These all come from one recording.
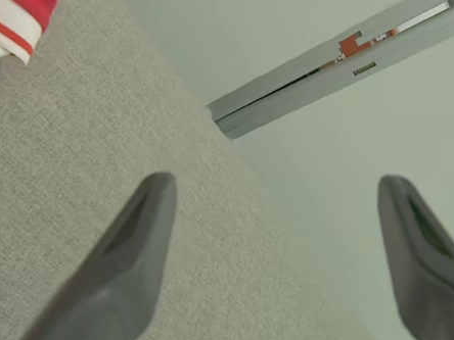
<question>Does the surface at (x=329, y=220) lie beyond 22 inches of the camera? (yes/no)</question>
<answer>yes</answer>
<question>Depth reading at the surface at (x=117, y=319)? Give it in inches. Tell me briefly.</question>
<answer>3 inches, roughly.</answer>
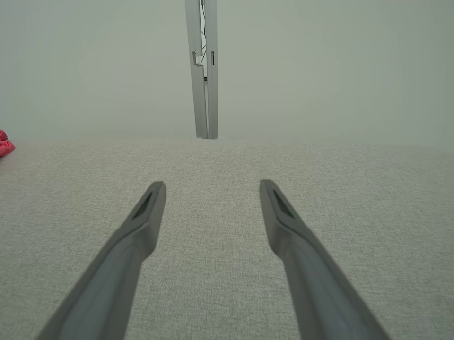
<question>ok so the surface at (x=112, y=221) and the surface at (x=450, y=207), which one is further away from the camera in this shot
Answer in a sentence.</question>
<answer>That's the surface at (x=450, y=207).</answer>
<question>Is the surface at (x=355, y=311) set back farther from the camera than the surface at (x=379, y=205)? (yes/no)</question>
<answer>no</answer>
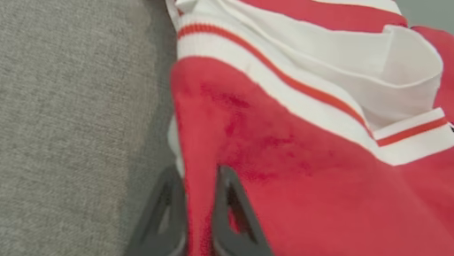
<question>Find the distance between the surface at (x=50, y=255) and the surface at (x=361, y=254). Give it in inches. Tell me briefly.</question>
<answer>About 4 inches.</answer>
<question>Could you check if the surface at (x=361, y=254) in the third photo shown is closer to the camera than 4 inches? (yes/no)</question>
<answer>no</answer>
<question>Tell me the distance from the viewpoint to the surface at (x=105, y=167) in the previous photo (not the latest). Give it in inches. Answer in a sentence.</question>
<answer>It's 14 inches away.</answer>
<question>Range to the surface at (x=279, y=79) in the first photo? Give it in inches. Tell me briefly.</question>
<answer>29 inches from the camera.</answer>
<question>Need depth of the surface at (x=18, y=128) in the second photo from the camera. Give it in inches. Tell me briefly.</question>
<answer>Around 33 inches.</answer>
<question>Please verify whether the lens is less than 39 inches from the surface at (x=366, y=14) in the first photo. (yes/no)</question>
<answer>yes</answer>
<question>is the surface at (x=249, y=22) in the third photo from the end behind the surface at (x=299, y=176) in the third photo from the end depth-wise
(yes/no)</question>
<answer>no</answer>
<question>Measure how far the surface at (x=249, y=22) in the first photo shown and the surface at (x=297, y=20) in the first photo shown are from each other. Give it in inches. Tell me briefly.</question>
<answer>Approximately 3 inches.</answer>
